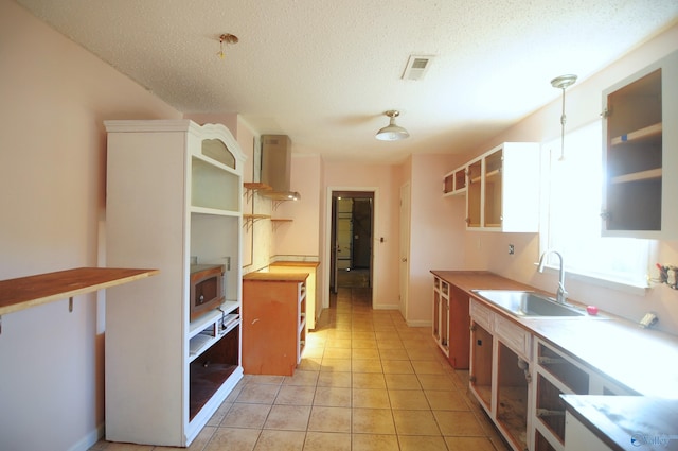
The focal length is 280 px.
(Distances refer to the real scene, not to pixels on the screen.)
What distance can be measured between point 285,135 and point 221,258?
1.64m

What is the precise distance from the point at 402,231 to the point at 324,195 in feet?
4.65

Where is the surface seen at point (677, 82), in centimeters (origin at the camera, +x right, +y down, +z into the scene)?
(130, -55, 108)

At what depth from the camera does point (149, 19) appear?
4.74 feet

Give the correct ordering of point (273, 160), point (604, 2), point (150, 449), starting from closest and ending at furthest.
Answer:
point (604, 2), point (150, 449), point (273, 160)

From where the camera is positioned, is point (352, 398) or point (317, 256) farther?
point (317, 256)

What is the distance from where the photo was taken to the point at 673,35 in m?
1.42

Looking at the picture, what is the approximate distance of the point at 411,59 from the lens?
1.75 meters

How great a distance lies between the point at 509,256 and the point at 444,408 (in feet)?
5.14

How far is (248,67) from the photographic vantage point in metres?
1.87

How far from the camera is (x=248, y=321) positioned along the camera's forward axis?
2.65 m

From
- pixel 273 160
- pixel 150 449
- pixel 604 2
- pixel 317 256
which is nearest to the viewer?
pixel 604 2

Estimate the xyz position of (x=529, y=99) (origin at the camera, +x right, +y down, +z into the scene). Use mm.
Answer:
(1537, -1019, 2264)

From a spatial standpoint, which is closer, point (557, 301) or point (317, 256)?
point (557, 301)

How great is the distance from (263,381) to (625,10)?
340cm

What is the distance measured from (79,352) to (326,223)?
137 inches

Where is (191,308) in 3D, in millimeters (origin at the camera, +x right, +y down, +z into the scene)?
(-978, 547, 1853)

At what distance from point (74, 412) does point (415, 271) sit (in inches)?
140

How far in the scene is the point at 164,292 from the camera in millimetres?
1742

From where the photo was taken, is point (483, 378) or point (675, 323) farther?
point (483, 378)

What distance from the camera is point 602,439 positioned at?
2.25ft

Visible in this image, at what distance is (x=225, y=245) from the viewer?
2504 millimetres

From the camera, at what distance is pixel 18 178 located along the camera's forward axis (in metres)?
1.37
